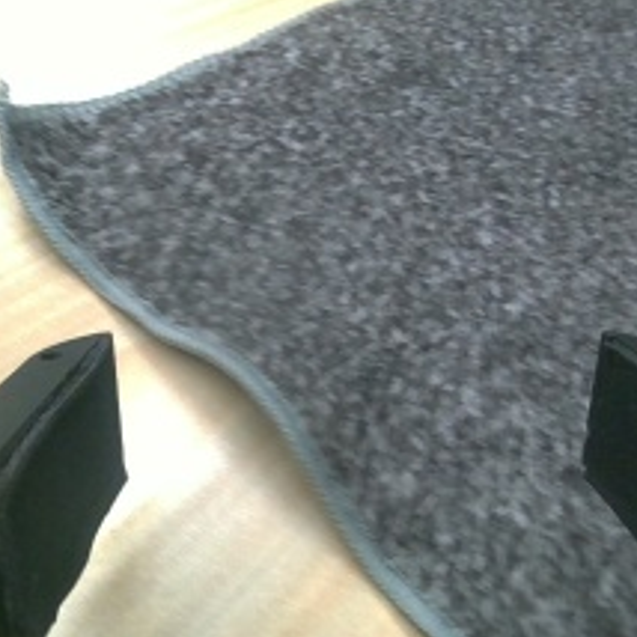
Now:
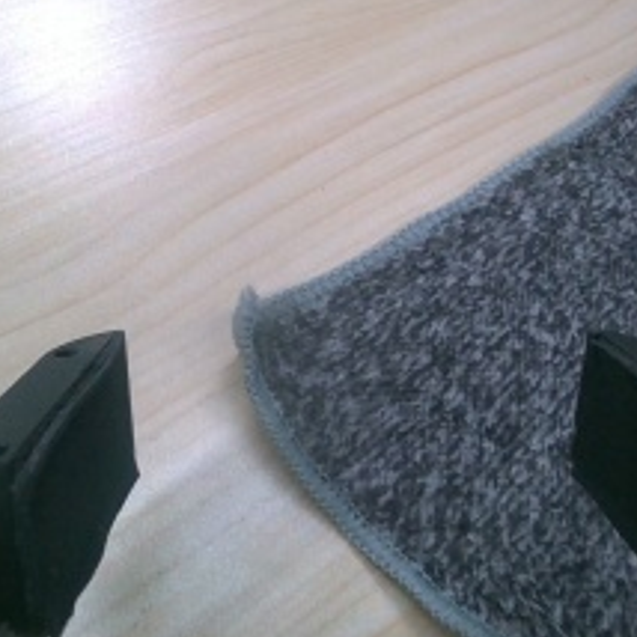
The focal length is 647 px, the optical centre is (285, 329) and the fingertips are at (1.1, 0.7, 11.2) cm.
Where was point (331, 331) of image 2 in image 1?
[99, 138]
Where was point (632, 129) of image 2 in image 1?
out of view
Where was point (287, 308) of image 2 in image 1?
[53, 113]
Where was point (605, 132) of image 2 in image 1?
out of view
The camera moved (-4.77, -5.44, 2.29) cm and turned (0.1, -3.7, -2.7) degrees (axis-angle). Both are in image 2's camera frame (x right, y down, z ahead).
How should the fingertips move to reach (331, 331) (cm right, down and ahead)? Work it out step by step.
In image 1: (99, 138)
Lens distortion: small
Without the rotation = (99, 138) rotated by (-0.1, 3.7, 2.7) degrees = (152, 135)
Disparity in y = 135 - 331 = -196 px
Pixels from centre = 135 - 329 = -194 px
Depth = (focal length · move down - pixels from centre · move ahead) / disparity = (647 · (-5.44) - (-194) · 2.29) / (-196) = (-3519.68 - (-444.26)) / (-196) = -3075.42 / (-196) = 15.7 cm
Right of the camera = (x - centre x) · depth / focal length = (331 - 285) · 15.7 / 647 = 1.1 cm
Down from the camera = (y - centre y) · depth / focal length = (331 - 329) · 15.7 / 647 = 0.0 cm
From the fingertips = (right, down, depth) - fingertips = (1.1, 0.0, 15.7) - (1.1, 0.7, 11.2) = (0.0, -0.7, 4.5) cm
Between the fingers? no
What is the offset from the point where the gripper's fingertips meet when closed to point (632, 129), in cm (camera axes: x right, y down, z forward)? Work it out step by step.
In image 1: out of view, so can't triangulate
Depth by eye ≈ 20.0 cm
Right of the camera = (x - centre x) · depth / focal length = (632 - 285) · 20.0 / 647 = 10.7 cm
Down from the camera = (y - centre y) · depth / focal length = (129 - 329) · 20.0 / 647 = -6.2 cm
From the fingertips = (right, down, depth) - fingertips = (10.7, -6.2, 20.0) - (1.1, 0.7, 11.2) = (9.6, -6.9, 8.8) cm
Between the fingers? no
